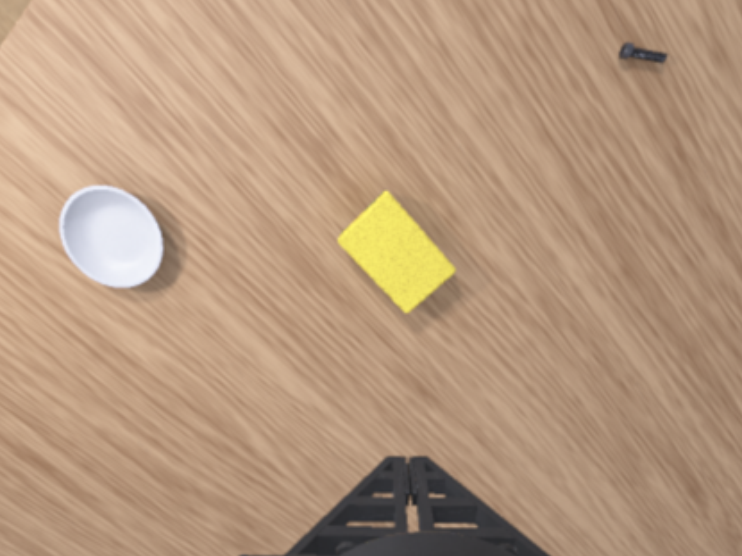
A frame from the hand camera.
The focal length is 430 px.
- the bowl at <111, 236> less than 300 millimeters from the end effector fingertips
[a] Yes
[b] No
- b
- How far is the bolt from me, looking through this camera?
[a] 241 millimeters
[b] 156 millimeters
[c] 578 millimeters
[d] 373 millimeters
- d
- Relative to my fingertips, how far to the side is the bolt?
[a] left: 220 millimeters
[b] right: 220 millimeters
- b
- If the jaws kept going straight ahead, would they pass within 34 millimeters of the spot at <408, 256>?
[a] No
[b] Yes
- b
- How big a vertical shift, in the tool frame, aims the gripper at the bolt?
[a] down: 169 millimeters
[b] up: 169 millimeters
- b
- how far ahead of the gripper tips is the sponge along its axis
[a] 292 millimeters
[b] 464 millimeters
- a
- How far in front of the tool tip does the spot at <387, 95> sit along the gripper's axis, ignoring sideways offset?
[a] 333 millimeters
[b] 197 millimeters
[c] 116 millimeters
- a
